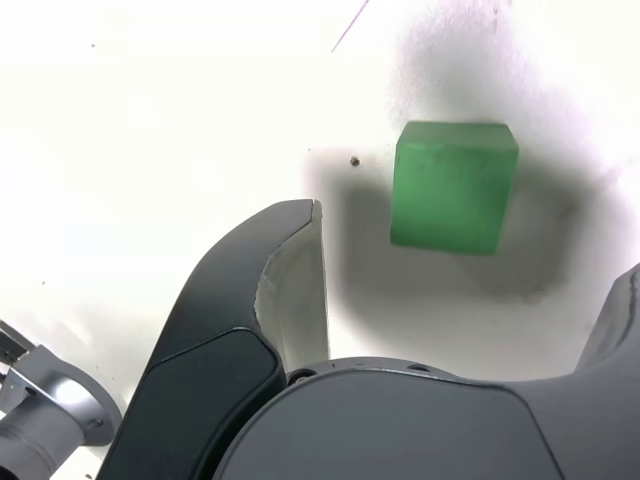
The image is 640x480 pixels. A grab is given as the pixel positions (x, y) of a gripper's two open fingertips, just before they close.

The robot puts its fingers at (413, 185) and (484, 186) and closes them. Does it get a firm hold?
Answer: No

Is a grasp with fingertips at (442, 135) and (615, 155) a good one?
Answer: No

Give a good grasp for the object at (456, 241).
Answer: [[376, 169], [529, 182]]

